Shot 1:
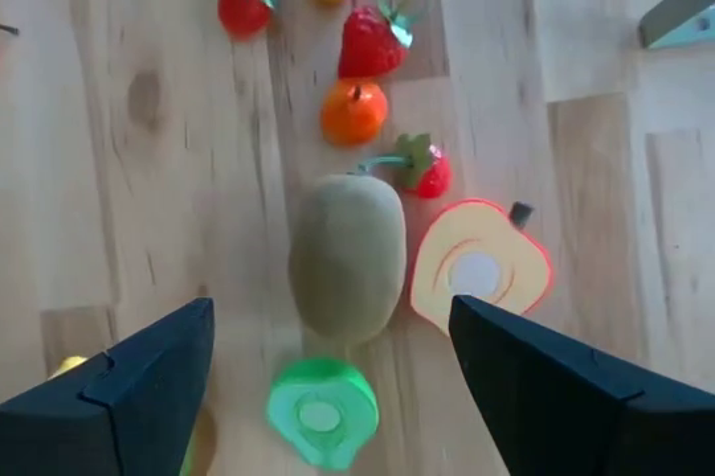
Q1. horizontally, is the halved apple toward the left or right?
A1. Right

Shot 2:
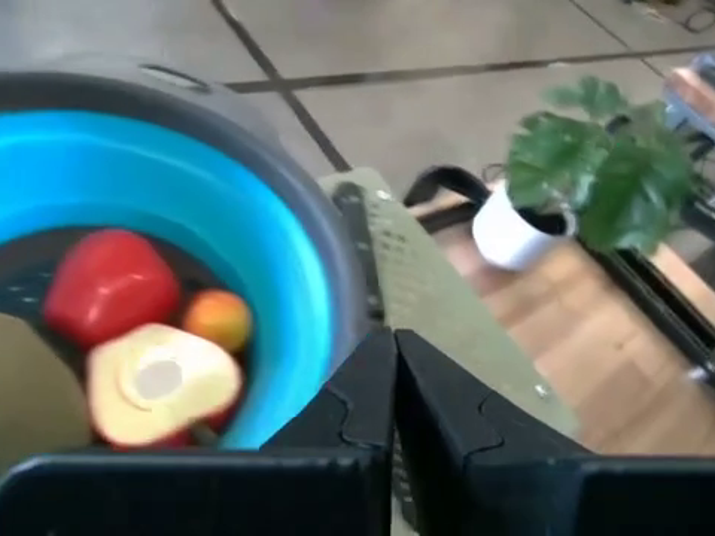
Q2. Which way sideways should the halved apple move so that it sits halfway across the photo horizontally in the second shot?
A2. Right

